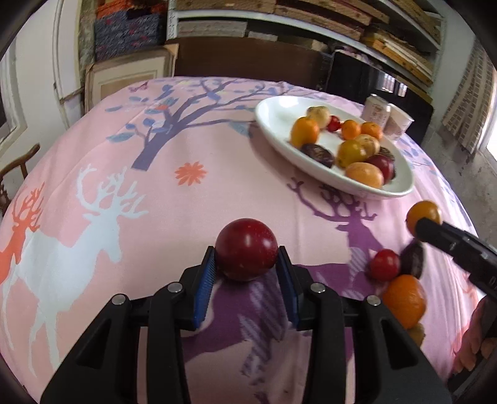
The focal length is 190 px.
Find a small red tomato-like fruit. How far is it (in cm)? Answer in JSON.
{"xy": [245, 244], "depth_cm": 9.9}
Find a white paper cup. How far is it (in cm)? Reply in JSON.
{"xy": [399, 121], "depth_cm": 30.1}
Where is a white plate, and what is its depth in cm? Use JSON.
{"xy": [276, 114], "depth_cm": 27.3}
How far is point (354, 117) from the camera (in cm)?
30.5
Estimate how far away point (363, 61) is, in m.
0.772
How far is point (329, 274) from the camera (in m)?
0.132
